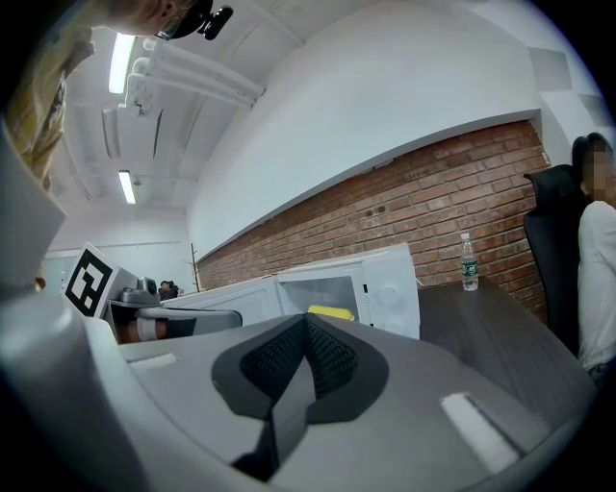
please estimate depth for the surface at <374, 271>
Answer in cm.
27.5 centimetres
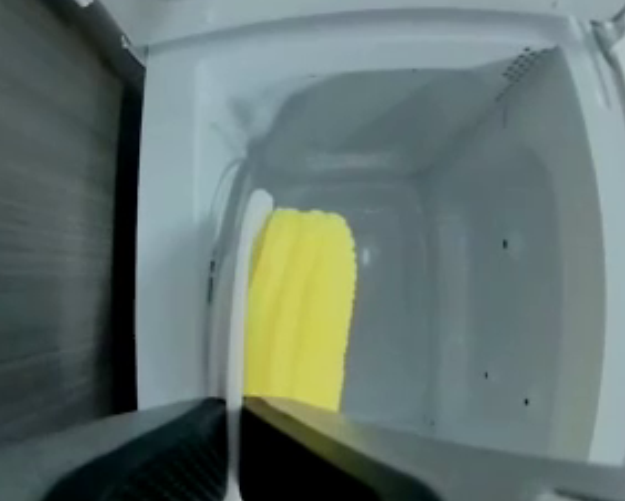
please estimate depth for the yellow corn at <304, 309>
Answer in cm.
14.1 centimetres
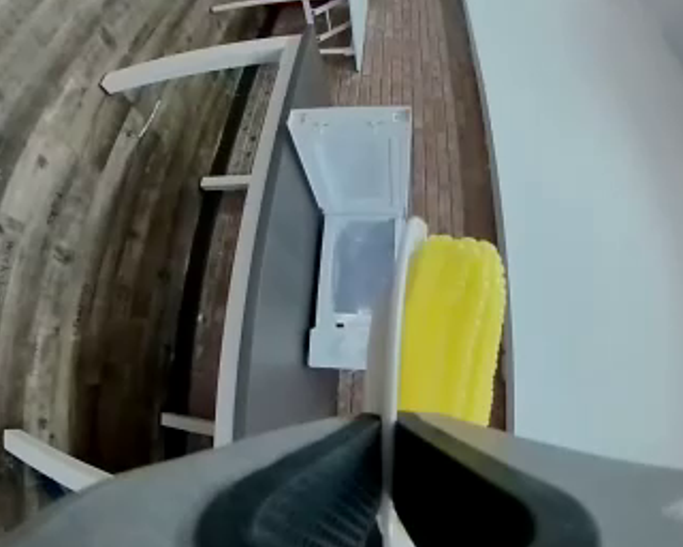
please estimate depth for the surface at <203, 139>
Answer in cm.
154.2 centimetres
